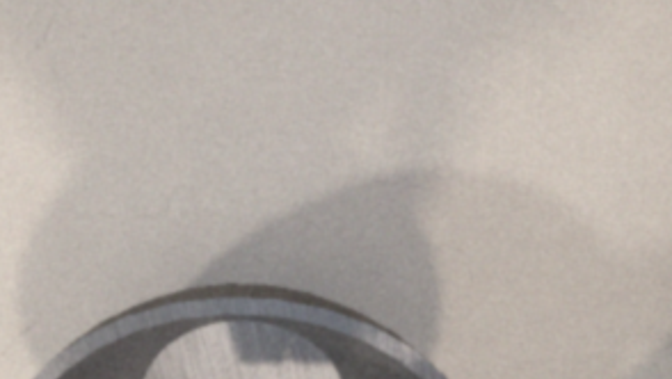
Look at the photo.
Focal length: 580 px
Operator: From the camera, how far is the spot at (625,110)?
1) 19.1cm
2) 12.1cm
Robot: 2
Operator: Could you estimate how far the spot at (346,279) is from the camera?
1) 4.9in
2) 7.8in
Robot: 1
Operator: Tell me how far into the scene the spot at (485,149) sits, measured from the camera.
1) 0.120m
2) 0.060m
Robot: 1
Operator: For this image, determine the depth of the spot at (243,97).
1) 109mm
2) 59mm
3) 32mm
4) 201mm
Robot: 1
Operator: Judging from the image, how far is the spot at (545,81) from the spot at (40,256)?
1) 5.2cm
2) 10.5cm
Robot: 2
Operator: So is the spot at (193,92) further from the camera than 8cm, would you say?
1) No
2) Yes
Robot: 2
